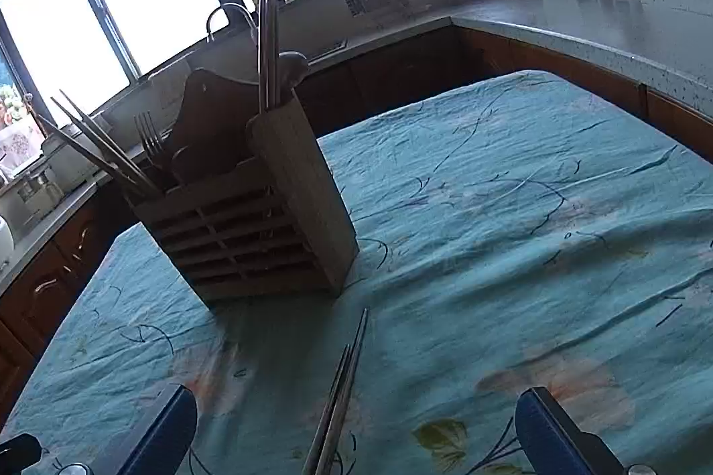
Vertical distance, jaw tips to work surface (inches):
3.0
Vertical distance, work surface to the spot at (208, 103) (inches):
6.0
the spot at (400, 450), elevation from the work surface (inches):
0.0
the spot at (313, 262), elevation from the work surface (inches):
1.2
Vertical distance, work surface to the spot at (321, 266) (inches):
1.0
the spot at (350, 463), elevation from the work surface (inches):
0.0
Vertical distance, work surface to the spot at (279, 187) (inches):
3.6
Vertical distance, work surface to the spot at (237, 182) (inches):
4.0
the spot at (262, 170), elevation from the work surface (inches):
4.1
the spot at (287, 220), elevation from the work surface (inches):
2.6
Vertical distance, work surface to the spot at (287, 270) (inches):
1.0
